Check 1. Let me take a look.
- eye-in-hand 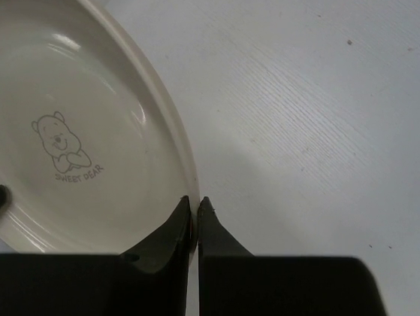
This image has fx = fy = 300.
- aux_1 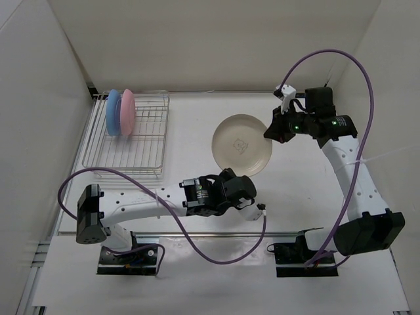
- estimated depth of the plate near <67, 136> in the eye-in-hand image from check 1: 7 in.
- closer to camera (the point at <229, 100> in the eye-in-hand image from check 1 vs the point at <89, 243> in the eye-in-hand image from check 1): The point at <89, 243> in the eye-in-hand image from check 1.
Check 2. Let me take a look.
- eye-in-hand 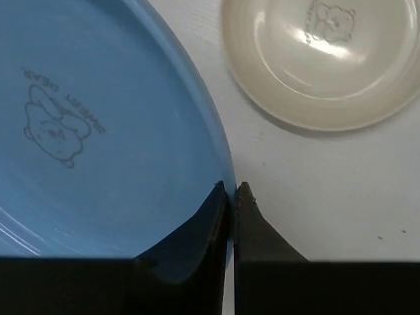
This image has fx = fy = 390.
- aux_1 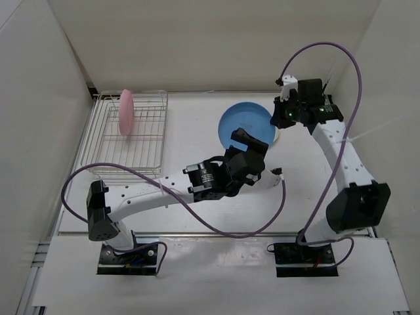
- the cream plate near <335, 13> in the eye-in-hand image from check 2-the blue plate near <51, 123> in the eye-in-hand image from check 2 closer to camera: The blue plate.
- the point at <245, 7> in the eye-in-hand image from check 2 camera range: 14 in.
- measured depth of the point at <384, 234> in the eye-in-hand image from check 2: 14 in.
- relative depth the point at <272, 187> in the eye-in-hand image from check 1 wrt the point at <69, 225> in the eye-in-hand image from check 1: 8 in.
